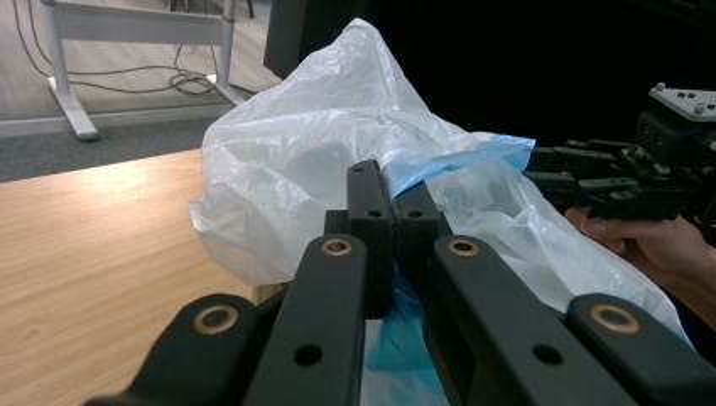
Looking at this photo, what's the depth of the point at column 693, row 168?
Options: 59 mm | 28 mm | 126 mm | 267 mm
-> 267 mm
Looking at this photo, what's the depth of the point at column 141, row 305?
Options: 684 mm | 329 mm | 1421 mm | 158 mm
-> 329 mm
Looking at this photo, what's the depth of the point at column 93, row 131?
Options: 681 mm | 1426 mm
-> 1426 mm
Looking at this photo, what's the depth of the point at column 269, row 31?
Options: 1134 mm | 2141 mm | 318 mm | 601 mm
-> 2141 mm
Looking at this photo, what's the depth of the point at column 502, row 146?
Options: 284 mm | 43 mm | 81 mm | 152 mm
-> 152 mm
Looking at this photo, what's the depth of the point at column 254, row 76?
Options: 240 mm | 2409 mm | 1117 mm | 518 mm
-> 2409 mm
